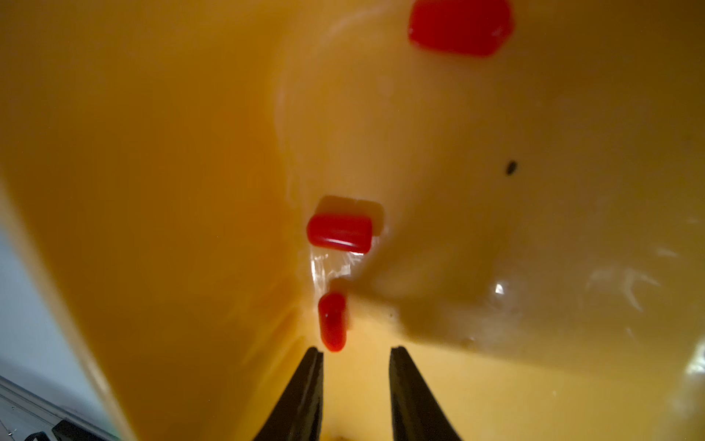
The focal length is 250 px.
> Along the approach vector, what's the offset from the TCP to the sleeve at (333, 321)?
0.5 inches
